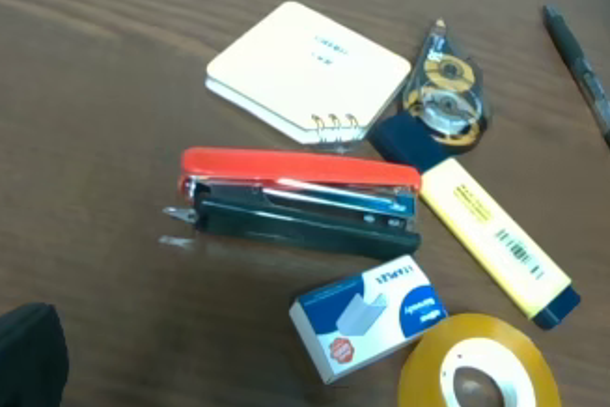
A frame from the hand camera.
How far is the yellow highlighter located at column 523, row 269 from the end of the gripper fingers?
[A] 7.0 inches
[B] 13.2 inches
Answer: A
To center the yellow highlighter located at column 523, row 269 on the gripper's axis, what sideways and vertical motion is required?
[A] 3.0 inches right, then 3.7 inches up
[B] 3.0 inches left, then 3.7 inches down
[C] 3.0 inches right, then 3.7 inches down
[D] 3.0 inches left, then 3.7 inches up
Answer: C
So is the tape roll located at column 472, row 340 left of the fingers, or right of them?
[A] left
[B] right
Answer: B
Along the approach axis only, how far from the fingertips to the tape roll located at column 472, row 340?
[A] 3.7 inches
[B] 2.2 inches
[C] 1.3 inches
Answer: A
